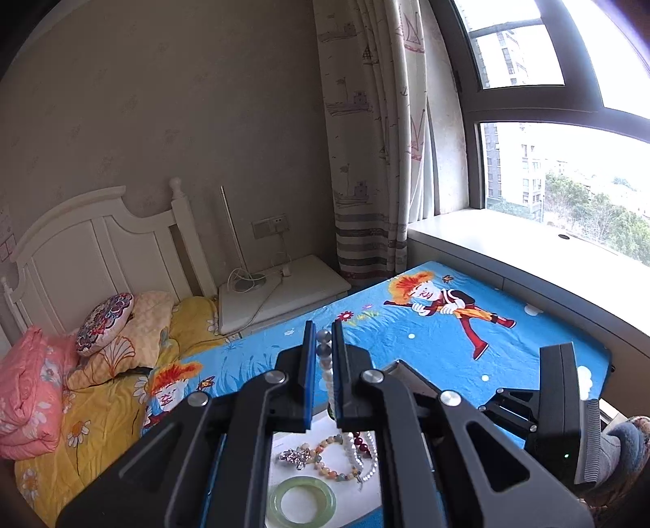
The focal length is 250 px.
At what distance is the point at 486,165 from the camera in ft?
2.748

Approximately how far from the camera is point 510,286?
1.597 ft

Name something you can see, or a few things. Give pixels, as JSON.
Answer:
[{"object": "multicolour bead bracelet", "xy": [336, 459]}]

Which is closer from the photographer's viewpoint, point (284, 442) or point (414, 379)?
point (284, 442)

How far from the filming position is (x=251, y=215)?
1119mm

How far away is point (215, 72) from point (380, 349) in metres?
1.272

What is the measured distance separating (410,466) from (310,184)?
48.50 inches

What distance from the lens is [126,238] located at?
88.0 centimetres

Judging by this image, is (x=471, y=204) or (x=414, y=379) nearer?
(x=414, y=379)

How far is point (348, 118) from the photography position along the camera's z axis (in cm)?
85.6

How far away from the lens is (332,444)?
0.278 m

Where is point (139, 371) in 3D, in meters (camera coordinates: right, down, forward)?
(-0.661, 0.371, 0.660)

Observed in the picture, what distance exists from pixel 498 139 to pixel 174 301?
161.3 cm

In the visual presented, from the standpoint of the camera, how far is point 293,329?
0.533m

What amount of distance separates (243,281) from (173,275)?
35.2 centimetres

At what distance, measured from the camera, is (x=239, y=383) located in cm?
40.7

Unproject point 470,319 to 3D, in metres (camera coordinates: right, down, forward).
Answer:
(0.300, 0.108, 0.445)

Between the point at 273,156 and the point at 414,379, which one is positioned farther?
the point at 273,156
